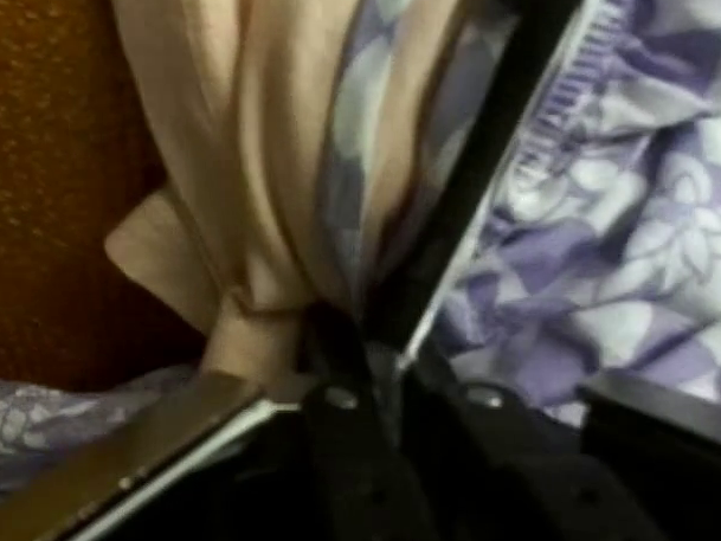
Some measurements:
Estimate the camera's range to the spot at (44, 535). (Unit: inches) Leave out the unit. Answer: 3.6
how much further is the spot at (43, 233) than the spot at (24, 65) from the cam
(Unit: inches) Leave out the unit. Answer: 1.3
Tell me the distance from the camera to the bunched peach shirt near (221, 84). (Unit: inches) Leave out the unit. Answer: 5.9
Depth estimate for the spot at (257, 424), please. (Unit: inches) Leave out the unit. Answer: 4.7
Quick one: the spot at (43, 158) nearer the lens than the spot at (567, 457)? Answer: no
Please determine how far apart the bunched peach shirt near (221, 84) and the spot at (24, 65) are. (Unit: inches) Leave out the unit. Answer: 1.7
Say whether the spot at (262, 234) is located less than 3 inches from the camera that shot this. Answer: no
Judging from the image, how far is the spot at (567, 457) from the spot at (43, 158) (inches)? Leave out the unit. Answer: 4.9
